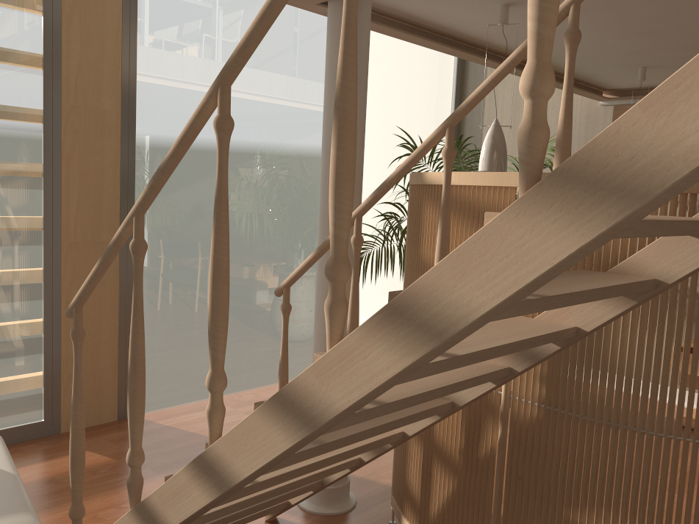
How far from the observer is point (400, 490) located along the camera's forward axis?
114 inches

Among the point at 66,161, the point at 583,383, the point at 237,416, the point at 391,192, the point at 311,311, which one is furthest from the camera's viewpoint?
the point at 391,192

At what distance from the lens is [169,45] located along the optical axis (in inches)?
166

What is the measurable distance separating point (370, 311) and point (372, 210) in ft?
2.98

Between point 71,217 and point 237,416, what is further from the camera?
point 237,416

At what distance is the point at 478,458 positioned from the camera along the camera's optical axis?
2398 millimetres

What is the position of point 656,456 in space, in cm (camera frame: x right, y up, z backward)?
(94, -59, -198)

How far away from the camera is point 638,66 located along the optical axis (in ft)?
14.4

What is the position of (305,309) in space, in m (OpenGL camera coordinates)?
(-0.36, -0.38, -5.31)

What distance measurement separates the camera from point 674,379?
1945mm

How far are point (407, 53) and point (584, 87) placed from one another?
1.60 meters

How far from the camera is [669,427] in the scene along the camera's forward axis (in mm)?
1961

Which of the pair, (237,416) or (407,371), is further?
(237,416)

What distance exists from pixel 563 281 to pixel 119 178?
3.20 m

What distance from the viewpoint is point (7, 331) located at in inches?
146

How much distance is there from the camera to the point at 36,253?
376 cm

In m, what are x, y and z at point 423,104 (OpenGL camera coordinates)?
(0.69, 1.47, -6.09)

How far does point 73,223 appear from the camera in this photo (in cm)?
388

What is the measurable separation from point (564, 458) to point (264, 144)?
11.0 ft

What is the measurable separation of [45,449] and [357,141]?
251 cm

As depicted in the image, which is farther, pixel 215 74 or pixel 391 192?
pixel 391 192

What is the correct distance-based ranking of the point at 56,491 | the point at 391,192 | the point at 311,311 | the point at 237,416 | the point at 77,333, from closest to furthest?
the point at 77,333 < the point at 56,491 < the point at 237,416 < the point at 311,311 < the point at 391,192

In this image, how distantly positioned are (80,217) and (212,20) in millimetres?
1608
